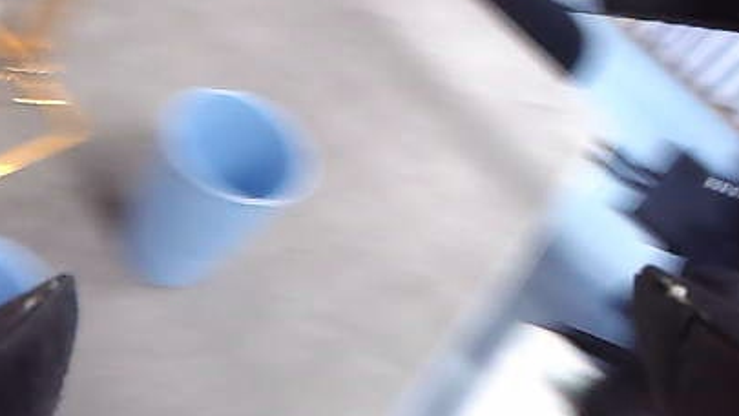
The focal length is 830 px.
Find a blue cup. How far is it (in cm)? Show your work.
Pixel: (230, 161)
Edges: (127, 237), (281, 111)
Size in pixels = √((281 - 127)² + (237 - 111)²) = 199 px
Real size ≈ 11.6 cm
Depth = focal length · real size / size in pixels = 830 · 11.6 / 199 = 48.4 cm
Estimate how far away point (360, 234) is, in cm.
62.3
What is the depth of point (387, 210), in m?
0.66
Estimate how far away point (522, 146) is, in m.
0.83
